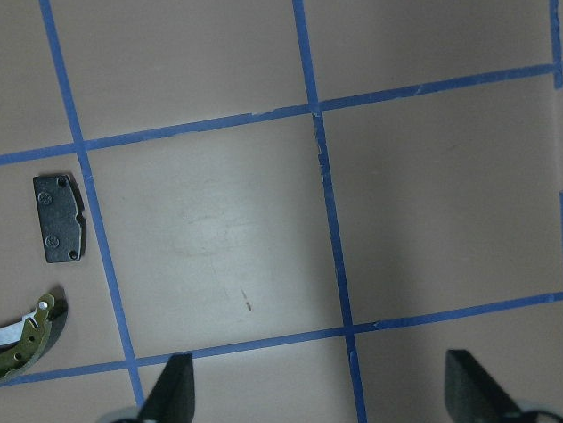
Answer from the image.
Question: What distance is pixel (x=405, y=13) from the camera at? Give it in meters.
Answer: Roughly 0.399 m

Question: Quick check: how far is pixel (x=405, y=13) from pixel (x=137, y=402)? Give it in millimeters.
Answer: Roughly 498 mm

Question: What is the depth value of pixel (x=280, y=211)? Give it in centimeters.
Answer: Roughly 43.0 cm

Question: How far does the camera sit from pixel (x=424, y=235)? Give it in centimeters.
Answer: Roughly 43.3 cm

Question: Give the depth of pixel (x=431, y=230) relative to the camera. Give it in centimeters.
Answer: Roughly 43.2 cm

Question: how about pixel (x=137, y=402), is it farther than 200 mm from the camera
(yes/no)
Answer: Yes

